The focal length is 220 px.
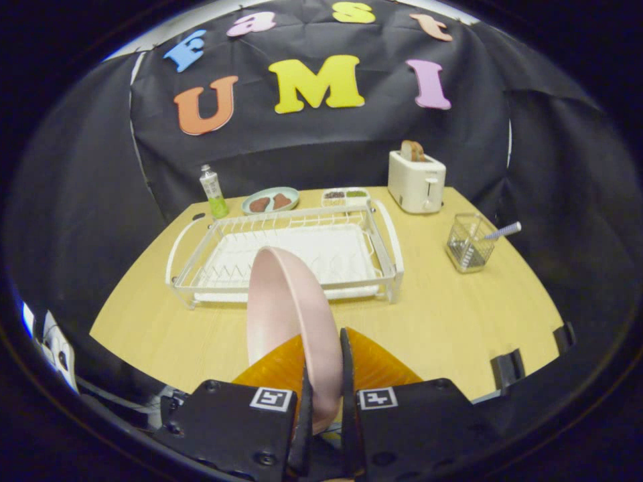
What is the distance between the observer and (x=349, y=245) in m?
0.474

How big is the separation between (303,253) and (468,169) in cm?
86.7

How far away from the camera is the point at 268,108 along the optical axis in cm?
67.2

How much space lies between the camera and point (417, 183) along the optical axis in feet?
1.673

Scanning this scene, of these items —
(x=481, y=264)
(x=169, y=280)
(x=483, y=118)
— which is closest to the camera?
(x=169, y=280)

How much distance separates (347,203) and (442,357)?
21.60 inches

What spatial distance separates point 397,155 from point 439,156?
0.327 meters

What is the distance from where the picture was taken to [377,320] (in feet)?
1.022

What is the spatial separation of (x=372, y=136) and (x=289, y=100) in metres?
0.368

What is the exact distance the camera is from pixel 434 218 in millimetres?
547

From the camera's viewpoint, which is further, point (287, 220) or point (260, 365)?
point (287, 220)

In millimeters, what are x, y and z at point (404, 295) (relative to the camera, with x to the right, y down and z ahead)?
(145, 109, 347)

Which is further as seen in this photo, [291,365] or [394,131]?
[394,131]

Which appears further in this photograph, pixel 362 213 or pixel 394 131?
pixel 394 131

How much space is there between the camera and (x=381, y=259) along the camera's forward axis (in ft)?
1.253

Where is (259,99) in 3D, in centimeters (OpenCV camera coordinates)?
(-25.1, -64.3, 64.2)

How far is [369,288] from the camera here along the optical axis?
1.134 feet

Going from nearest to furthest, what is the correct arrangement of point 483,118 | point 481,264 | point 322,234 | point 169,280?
point 169,280
point 481,264
point 322,234
point 483,118

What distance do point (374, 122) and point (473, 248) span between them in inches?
26.11

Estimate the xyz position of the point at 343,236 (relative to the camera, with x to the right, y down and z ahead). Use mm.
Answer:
(51, -12, 503)

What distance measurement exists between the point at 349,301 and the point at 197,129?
37.28 inches

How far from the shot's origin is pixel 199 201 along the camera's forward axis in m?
0.893

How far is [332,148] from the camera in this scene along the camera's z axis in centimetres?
76.7
